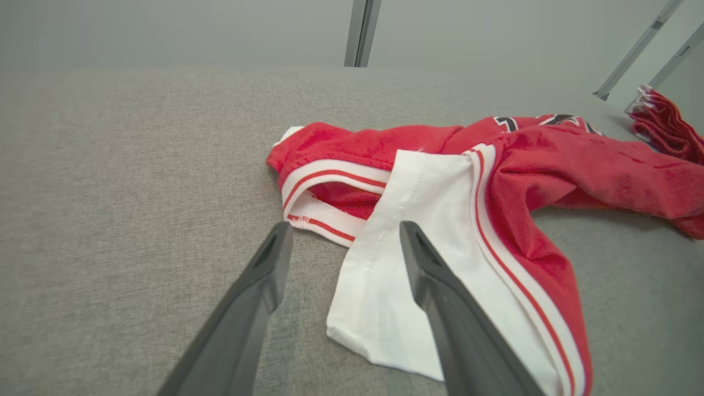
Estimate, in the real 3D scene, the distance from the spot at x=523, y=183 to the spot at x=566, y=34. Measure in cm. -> 97.2
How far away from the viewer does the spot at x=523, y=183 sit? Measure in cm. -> 15.7
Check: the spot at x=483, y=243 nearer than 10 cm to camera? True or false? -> false
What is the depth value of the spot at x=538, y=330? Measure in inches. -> 5.3
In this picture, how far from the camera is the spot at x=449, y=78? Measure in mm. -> 400
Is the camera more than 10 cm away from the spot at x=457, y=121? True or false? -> true
